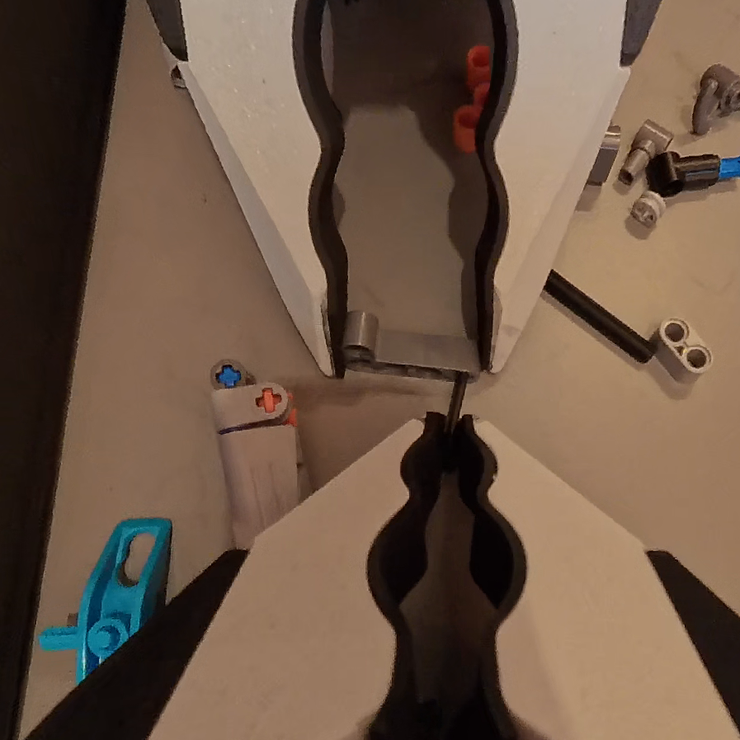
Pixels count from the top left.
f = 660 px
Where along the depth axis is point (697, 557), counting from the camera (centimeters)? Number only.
14.0
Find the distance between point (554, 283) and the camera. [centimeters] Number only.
16.3
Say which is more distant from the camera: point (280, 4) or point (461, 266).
point (461, 266)
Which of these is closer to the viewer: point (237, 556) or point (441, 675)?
point (237, 556)
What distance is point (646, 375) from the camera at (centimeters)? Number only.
15.7
